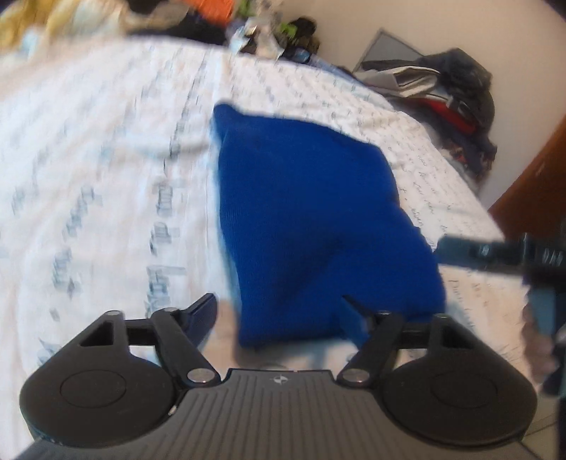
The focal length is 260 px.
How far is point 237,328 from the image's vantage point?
0.149m

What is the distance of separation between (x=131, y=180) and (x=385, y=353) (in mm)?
205

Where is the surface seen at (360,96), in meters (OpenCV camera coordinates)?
(0.257, -0.439, 0.711)

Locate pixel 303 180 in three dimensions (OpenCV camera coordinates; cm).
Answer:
(2.2, -4.8, 22.0)

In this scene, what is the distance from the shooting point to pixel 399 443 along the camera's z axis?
0.118 feet

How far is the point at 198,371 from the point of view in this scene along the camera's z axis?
6.1 centimetres

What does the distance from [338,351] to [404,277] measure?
0.289 feet

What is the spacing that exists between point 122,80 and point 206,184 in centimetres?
25.4

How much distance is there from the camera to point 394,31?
1621 millimetres

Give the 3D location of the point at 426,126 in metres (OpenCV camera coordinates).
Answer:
(0.999, -0.746, 1.467)

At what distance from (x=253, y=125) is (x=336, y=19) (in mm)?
2734

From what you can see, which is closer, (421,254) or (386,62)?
(421,254)

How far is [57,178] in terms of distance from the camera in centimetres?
15.3

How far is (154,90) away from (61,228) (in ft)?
0.813

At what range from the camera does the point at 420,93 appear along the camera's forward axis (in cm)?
132.7

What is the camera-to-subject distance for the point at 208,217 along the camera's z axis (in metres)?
0.192

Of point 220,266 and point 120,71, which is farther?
point 120,71

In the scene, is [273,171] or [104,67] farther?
[104,67]

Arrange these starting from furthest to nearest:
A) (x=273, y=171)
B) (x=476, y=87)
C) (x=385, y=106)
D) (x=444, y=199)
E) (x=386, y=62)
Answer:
(x=386, y=62), (x=476, y=87), (x=385, y=106), (x=444, y=199), (x=273, y=171)

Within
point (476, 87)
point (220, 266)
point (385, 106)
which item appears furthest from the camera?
point (476, 87)

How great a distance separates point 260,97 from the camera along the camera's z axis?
38.8 cm

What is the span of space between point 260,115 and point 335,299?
0.765 feet

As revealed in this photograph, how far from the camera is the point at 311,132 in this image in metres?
0.300
